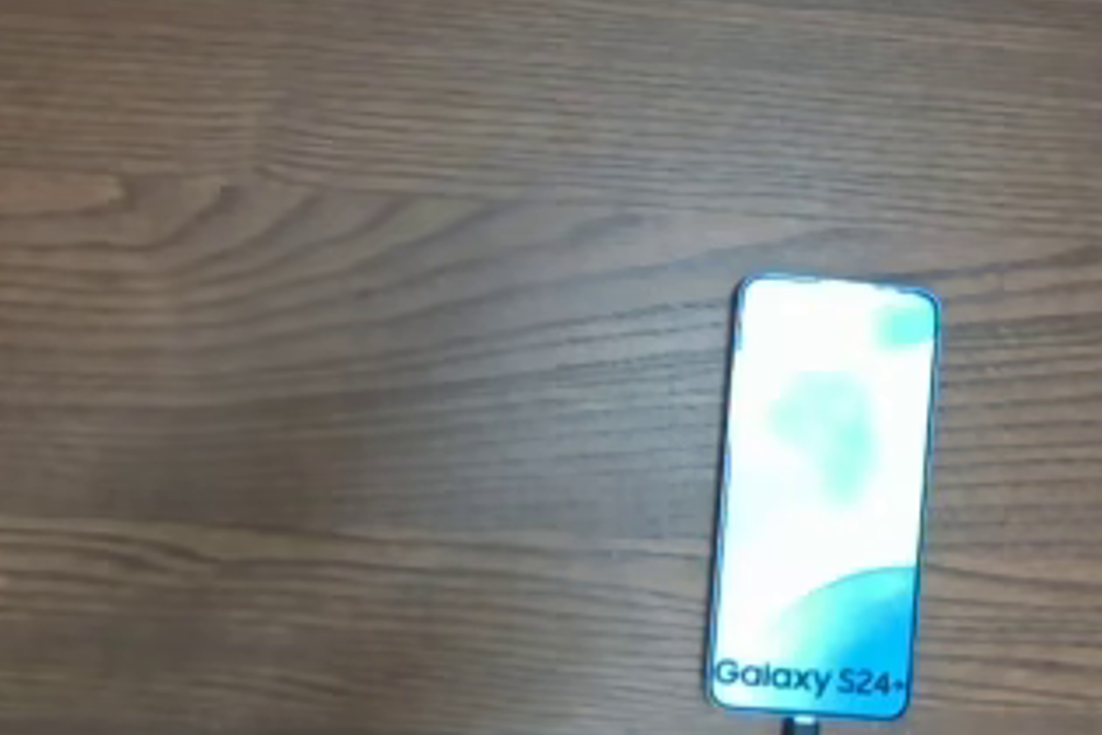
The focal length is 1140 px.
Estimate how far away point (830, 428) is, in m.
0.41
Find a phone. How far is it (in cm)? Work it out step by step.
Position in the image: (830, 358)
Endpoints: (806, 716), (840, 280)
Apparent span = √((840 − 806)² + (716 − 280)²) = 437 px
True span ≈ 15.8 cm
Depth = focal length × true span ÷ apparent span = 1140 × 15.8 ÷ 437 = 41.2 cm
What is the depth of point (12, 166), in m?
0.40
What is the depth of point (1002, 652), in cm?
42.4
